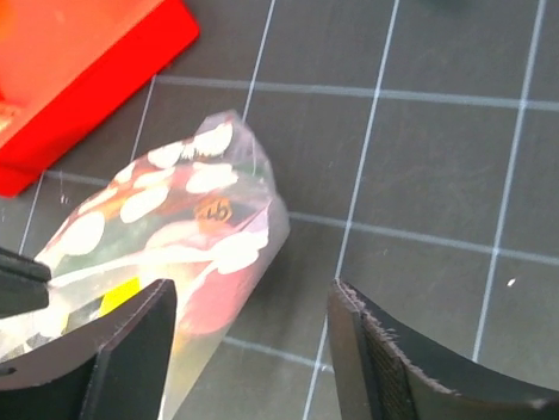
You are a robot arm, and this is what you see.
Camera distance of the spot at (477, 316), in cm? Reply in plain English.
The camera sees the spot at (477, 316) at a depth of 32.0 centimeters.
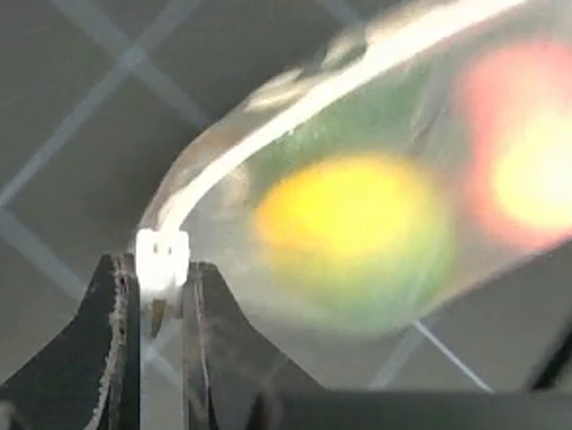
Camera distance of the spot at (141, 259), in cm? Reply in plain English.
The camera sees the spot at (141, 259) at a depth of 13.2 centimeters.
